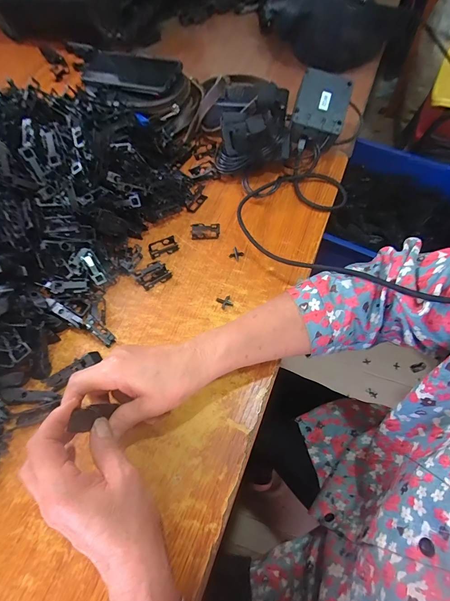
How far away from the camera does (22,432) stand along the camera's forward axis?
31.1cm

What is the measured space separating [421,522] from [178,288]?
33.9cm

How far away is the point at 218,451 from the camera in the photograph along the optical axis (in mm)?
293

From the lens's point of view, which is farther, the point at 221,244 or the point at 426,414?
the point at 221,244

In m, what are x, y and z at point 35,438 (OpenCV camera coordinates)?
(-0.140, 0.103, 0.213)

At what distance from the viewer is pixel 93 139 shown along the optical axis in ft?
1.400

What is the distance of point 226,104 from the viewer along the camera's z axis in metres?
0.534

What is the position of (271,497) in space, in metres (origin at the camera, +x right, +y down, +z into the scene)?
(0.118, 0.508, 0.728)

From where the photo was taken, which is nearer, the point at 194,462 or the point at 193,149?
the point at 194,462

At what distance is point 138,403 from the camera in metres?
0.274

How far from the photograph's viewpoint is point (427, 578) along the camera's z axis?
203mm

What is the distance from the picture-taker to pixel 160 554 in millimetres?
201

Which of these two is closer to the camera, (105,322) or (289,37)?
(105,322)

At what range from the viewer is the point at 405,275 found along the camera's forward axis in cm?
30.0

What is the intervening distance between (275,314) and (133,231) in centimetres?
25.6

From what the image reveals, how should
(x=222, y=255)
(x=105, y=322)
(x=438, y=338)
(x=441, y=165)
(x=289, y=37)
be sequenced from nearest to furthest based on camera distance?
(x=438, y=338) → (x=105, y=322) → (x=222, y=255) → (x=289, y=37) → (x=441, y=165)

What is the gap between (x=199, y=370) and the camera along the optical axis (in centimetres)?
27.6

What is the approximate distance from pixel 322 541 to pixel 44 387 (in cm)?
41.0

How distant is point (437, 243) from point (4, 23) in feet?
4.033

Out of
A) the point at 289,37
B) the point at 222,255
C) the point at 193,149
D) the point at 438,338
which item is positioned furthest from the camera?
the point at 289,37

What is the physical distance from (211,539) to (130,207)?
0.404 meters

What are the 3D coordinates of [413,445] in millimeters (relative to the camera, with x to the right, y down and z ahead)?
(197, 153, 306)

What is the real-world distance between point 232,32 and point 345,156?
0.496m
